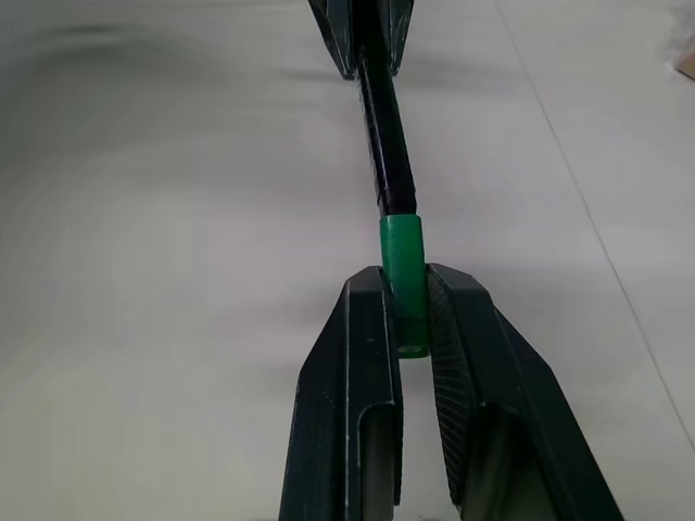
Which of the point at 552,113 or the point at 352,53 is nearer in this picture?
the point at 352,53

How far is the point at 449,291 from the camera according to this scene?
7.7cm

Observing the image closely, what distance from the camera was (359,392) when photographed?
61mm

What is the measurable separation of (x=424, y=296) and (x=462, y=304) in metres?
0.020

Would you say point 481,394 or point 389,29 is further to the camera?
point 389,29

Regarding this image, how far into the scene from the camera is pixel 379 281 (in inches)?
3.42

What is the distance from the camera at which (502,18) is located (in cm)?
41.6

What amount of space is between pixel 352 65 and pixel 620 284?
0.241 metres

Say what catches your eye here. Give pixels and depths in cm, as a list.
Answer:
- small green cap (400, 254): 9.7 cm

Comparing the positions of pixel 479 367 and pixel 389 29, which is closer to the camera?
pixel 479 367

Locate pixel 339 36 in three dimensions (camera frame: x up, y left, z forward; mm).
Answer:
(62, 1, 118)

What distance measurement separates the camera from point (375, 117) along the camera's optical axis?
11.2 centimetres

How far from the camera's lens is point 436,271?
0.090 meters

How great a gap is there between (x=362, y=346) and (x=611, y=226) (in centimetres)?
30.0

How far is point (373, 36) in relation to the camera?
0.392 feet

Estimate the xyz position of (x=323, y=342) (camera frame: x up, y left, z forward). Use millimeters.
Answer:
(-14, 3, 72)

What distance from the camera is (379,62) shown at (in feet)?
0.383

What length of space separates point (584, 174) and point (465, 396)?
0.319 metres
